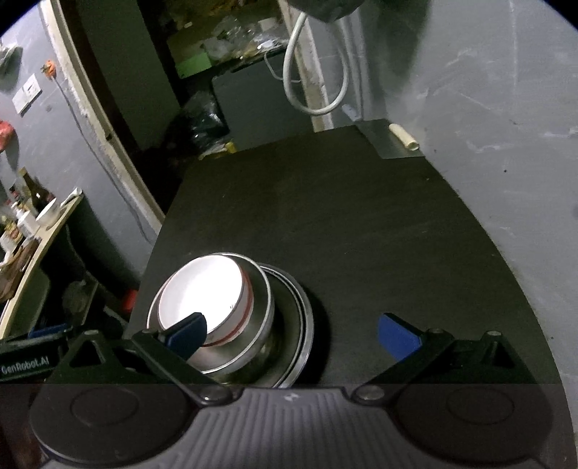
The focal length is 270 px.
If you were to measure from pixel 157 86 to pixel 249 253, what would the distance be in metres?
1.88

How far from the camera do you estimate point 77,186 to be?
0.79 metres

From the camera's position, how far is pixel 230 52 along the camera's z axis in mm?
1449

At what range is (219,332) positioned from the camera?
197 mm

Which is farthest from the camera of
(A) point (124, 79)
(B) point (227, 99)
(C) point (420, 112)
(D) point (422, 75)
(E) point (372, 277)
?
(A) point (124, 79)

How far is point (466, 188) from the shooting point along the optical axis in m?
0.31

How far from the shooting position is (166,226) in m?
0.44

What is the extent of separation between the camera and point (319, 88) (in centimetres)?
70.1

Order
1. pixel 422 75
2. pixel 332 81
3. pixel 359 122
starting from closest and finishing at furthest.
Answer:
pixel 422 75 < pixel 359 122 < pixel 332 81

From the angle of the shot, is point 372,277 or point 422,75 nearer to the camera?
point 372,277

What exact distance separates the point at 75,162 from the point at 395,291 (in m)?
1.11

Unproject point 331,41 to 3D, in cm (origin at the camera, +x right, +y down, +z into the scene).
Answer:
(10.6, -58.7, 57.6)

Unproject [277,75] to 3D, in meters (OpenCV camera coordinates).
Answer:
(-0.067, -0.745, 0.957)

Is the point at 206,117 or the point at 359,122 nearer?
the point at 359,122

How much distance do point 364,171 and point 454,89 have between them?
0.20 m

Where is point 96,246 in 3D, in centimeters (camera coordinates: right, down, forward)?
(-92.7, -2.4, 101.0)

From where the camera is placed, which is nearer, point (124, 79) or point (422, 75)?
point (422, 75)

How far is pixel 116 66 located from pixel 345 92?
159.1cm

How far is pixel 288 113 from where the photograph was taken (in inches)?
42.78

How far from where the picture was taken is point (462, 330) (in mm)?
209

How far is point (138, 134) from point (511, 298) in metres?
1.98

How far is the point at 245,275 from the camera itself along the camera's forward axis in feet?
0.73

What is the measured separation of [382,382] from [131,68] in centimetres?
208.0
